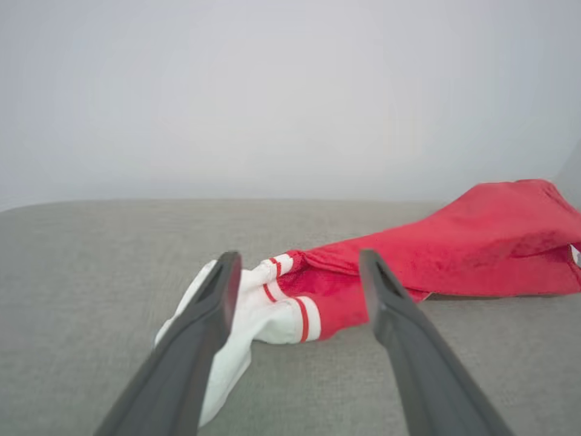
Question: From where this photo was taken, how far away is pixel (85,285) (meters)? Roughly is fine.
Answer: 0.25 m

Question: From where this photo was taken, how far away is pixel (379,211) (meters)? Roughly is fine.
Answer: 0.34 m

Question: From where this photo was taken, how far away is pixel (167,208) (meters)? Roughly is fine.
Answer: 0.33 m

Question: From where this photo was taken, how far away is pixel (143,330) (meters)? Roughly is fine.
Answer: 0.22 m

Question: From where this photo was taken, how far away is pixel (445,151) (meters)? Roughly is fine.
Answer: 0.54 m

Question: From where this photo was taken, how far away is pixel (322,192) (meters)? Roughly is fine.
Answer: 0.56 m

